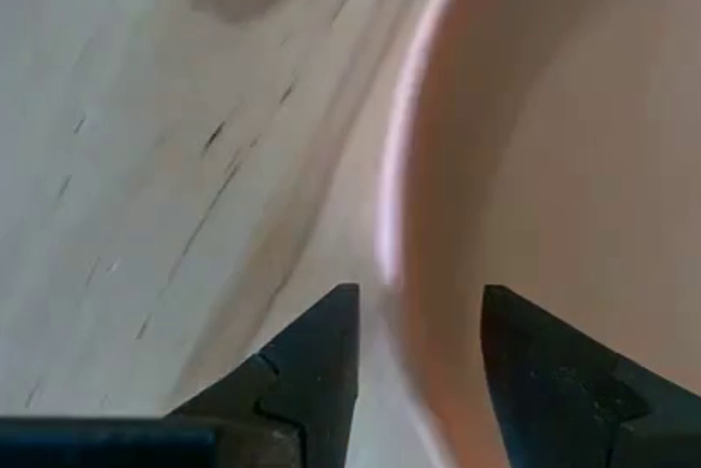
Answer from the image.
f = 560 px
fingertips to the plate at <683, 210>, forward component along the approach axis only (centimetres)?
3.0 cm or so.
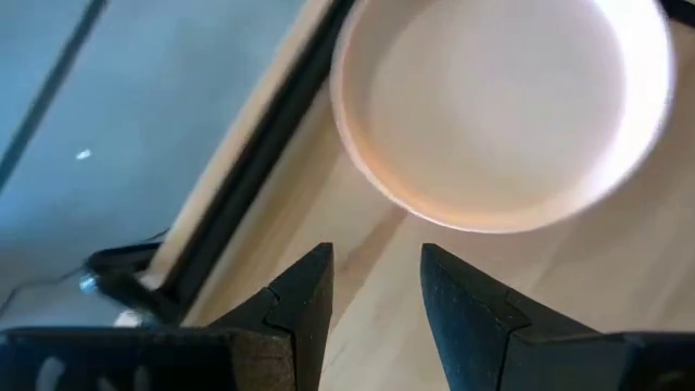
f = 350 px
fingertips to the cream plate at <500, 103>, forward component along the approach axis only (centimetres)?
13.5 cm or so.
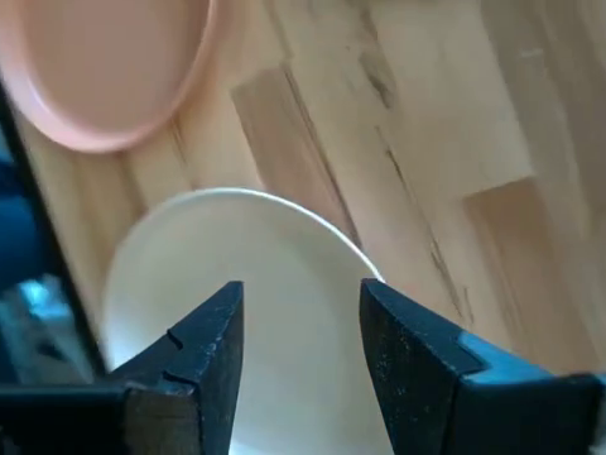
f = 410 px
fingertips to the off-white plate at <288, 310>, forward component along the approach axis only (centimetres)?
12.5 cm or so.
